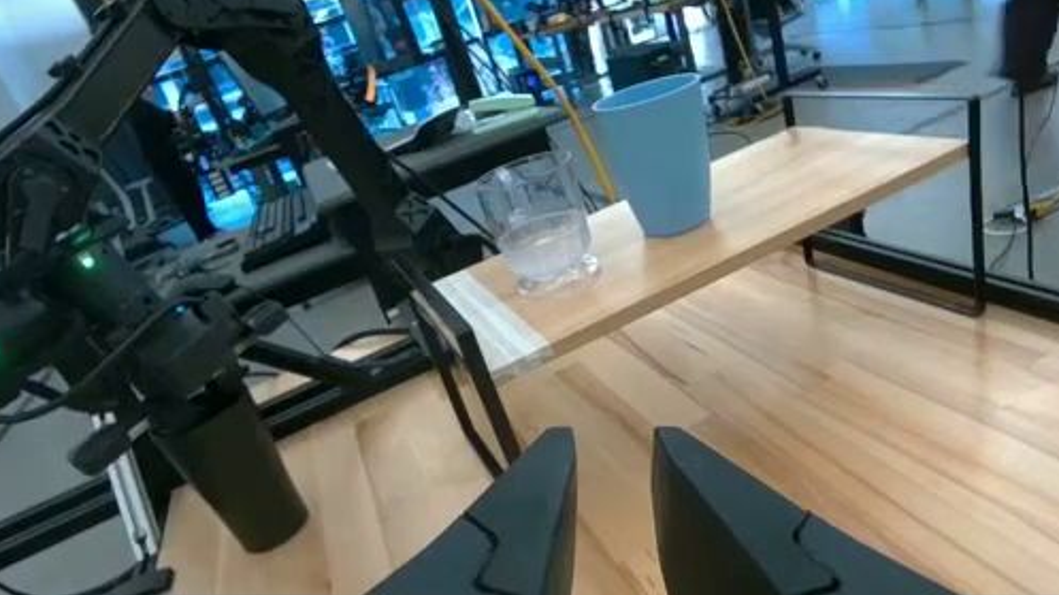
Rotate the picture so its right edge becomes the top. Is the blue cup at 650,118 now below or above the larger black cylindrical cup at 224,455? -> above
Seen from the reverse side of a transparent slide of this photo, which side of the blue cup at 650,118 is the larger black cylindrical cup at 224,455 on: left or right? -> right
